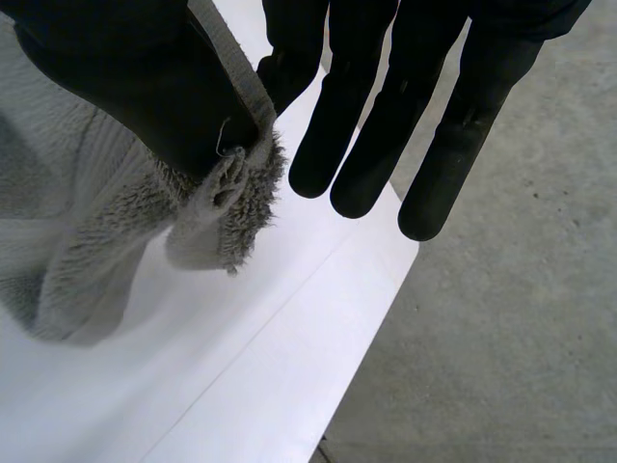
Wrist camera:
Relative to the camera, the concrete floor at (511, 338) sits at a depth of 74.5 cm.
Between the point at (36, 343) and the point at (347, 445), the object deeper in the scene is the point at (347, 445).
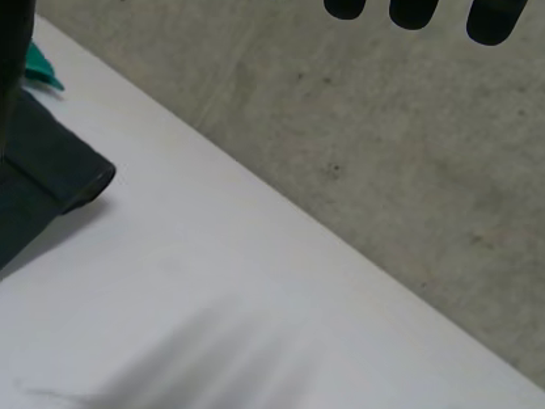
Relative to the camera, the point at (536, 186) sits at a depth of 63.7 cm.
